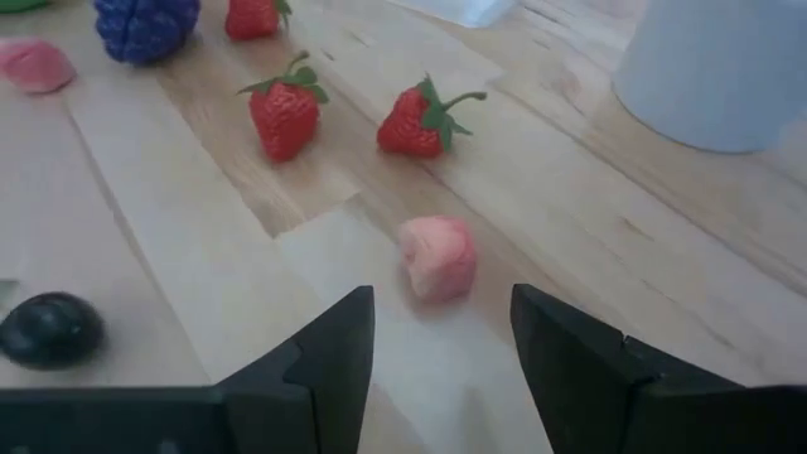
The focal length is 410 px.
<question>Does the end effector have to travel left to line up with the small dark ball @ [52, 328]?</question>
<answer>Yes</answer>
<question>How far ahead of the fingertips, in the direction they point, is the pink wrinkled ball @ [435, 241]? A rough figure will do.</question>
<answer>4 cm</answer>
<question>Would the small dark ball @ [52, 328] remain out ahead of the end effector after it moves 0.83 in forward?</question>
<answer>No</answer>
